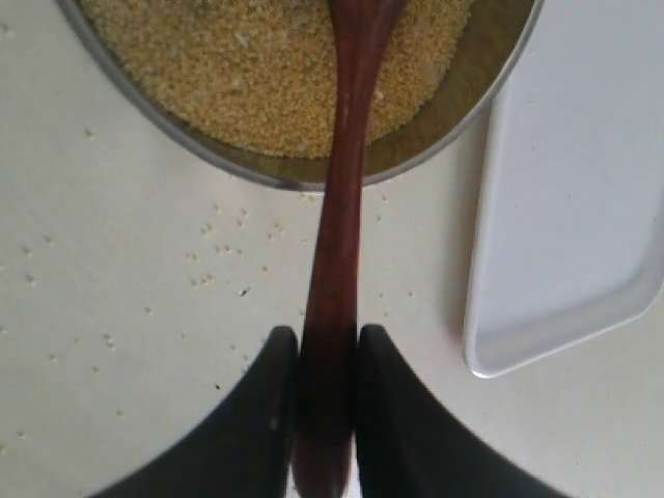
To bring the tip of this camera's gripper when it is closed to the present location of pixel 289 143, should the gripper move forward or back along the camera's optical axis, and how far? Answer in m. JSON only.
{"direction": "forward", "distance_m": 0.027}

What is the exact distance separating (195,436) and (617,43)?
0.297 m

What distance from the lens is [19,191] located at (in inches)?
6.29

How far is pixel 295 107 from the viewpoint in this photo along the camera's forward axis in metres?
0.147

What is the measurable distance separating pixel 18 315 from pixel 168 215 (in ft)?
0.190

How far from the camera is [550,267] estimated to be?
0.312 metres

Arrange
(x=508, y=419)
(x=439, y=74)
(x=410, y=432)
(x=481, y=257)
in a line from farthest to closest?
(x=508, y=419) > (x=481, y=257) > (x=439, y=74) > (x=410, y=432)

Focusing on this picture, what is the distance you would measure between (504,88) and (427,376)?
15.8cm

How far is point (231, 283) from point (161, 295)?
1.08 inches

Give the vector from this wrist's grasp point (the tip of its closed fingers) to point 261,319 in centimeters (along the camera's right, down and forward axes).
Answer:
(-2.9, 0.8, 10.0)

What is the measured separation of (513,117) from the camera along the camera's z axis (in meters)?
0.254

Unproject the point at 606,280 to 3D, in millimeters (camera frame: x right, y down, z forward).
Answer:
(187, 36, 348)

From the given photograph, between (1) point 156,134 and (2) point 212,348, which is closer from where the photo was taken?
(1) point 156,134

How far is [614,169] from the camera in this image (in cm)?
31.3

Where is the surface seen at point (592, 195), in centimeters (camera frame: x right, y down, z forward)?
(15.8, -1.9, 31.0)

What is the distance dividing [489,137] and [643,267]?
0.201 m

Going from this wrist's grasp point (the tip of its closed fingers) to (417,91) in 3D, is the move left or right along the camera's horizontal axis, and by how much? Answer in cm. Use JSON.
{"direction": "right", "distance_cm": 2.8}

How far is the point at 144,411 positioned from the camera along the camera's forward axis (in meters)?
0.206

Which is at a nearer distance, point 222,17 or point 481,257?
point 222,17

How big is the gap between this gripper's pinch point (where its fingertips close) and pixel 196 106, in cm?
7.2

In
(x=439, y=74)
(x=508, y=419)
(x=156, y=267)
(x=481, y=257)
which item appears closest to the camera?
(x=439, y=74)

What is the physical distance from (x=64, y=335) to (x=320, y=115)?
0.118m

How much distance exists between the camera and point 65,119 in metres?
0.160

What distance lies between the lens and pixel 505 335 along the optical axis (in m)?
0.309

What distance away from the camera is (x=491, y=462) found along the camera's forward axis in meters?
0.068

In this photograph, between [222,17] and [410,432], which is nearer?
[410,432]

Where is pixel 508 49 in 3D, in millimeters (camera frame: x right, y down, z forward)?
(54, -54, 157)
